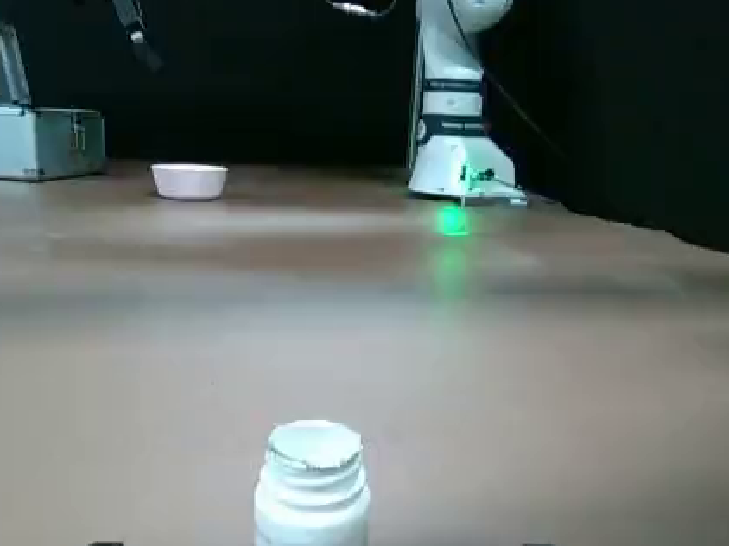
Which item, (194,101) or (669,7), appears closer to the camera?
(669,7)

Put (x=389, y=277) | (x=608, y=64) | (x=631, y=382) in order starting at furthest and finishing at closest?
(x=608, y=64)
(x=389, y=277)
(x=631, y=382)

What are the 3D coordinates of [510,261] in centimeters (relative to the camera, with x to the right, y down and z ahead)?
(15.7, -1.1, 72.7)

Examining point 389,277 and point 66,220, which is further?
point 66,220

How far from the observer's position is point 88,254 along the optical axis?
0.644 m

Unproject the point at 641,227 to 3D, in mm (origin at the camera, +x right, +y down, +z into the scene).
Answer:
(423, -68, 1030)

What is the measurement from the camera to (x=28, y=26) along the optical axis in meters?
1.656

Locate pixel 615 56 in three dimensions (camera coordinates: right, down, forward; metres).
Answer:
(0.393, -0.337, 1.079)

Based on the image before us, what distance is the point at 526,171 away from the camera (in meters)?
1.325

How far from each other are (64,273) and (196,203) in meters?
0.469

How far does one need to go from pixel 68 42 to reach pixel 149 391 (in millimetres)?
1598

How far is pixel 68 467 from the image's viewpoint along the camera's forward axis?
10.43 inches

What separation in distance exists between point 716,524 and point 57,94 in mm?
1795

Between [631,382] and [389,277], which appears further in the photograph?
[389,277]

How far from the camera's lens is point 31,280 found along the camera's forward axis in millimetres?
542

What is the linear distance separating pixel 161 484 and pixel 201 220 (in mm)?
644

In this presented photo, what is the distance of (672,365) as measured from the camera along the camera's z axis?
428 mm

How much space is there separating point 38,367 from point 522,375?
0.277 m

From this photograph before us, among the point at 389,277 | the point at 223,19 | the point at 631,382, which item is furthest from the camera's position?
the point at 223,19

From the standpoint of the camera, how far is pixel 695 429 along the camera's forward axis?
335mm

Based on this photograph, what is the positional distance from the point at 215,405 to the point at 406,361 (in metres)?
0.127

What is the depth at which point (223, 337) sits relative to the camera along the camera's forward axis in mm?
434

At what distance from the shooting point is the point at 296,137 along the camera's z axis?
1.878 meters
